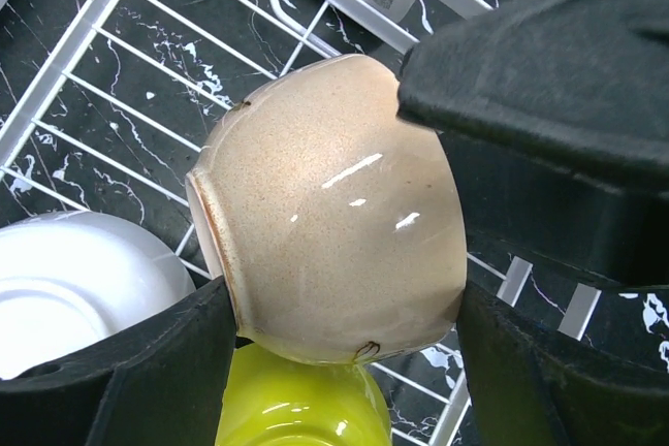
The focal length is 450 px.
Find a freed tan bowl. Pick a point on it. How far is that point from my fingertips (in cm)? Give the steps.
Where the fingertips would meet: pixel (347, 287), depth ~ 14.9 cm
Freed tan bowl: pixel (324, 201), depth ~ 11.5 cm
Ahead = object depth - fingertip depth = 11.5 - 14.9 = -3.4 cm
Right of the fingertips ~ -0.5 cm
Down from the fingertips ~ -2.6 cm
Total distance = sqrt(ahead**2 + right**2 + down**2) = sqrt((-3.4)**2 + (-0.5)**2 + (-2.6)**2) = 4.3 cm
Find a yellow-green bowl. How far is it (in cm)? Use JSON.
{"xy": [306, 416], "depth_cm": 18.2}
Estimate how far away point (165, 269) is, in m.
0.197
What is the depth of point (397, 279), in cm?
12.2
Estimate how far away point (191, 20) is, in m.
0.263
